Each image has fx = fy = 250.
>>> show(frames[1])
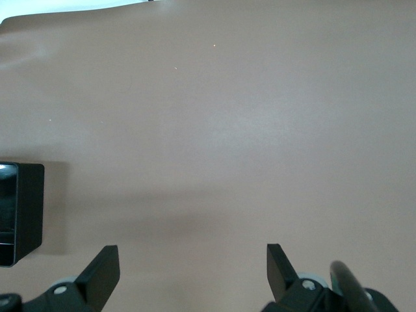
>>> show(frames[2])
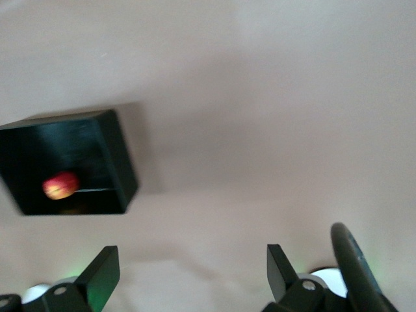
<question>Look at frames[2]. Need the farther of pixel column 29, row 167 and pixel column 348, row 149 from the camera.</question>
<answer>pixel column 29, row 167</answer>
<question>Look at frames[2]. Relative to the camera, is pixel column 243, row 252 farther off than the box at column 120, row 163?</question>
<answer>yes</answer>
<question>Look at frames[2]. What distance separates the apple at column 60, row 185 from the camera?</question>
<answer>roughly 64.6 cm</answer>
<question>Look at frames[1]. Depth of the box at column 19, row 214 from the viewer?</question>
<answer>roughly 56.9 cm</answer>
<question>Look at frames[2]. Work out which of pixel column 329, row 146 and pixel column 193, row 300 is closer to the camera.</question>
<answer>pixel column 329, row 146</answer>
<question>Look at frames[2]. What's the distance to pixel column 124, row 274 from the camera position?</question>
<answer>roughly 84.9 cm</answer>
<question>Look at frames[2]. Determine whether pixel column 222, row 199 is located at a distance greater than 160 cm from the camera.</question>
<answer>no</answer>
